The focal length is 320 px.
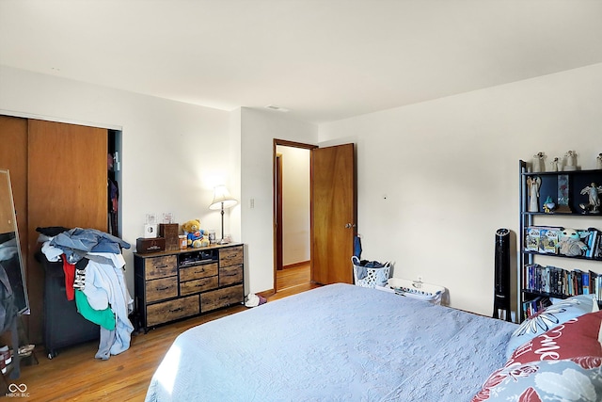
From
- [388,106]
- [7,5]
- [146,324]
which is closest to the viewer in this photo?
[7,5]

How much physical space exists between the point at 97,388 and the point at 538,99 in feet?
14.3

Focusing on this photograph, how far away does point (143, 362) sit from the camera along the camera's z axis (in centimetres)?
257

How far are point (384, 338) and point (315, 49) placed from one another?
2034mm

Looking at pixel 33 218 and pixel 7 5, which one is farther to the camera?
pixel 33 218

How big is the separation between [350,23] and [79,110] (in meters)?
2.64

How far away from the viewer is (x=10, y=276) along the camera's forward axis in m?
2.28

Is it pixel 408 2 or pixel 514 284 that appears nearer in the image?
pixel 408 2

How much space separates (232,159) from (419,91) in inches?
93.2

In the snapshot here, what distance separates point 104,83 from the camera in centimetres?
312

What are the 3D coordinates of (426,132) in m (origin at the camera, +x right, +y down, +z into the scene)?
(1.50, -0.82, 3.83)

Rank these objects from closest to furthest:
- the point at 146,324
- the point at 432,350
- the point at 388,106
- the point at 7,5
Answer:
the point at 432,350 → the point at 7,5 → the point at 146,324 → the point at 388,106

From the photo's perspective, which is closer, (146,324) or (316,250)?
(146,324)

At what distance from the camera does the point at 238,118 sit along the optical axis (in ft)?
13.3

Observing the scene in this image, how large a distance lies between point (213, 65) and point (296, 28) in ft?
3.05

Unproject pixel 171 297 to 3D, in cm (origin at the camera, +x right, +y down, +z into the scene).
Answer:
(-131, 98, 326)

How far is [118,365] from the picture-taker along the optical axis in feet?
8.29

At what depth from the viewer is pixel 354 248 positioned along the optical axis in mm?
4441

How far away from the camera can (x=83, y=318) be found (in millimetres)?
2771

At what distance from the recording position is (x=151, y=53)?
8.11 ft

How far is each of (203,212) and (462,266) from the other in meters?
3.08

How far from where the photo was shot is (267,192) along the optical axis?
170 inches

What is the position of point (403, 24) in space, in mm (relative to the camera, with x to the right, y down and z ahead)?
(668, -1148, 2084)
